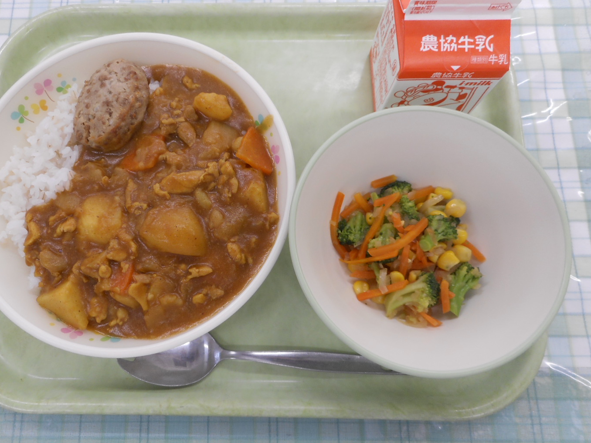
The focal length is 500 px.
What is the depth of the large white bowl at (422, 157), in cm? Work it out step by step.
Endpoints: (289, 240), (570, 240)
Actual span: about 15.9 cm
Span in the image = 570 - 289 = 281 px
Depth = focal length * actual span / span in the image = 500 * 15.9 / 281 = 28.3 cm
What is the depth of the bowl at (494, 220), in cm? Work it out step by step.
Endpoints: (289, 241), (570, 241)
Actual span: about 15.9 cm
Span in the image = 570 - 289 = 281 px
Depth = focal length * actual span / span in the image = 500 * 15.9 / 281 = 28.3 cm
